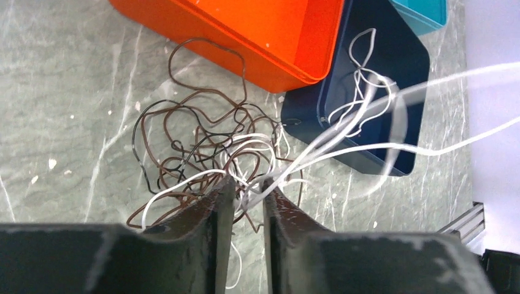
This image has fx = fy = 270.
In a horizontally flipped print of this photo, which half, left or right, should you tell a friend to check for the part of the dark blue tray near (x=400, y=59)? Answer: left
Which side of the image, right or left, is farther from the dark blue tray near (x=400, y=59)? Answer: left
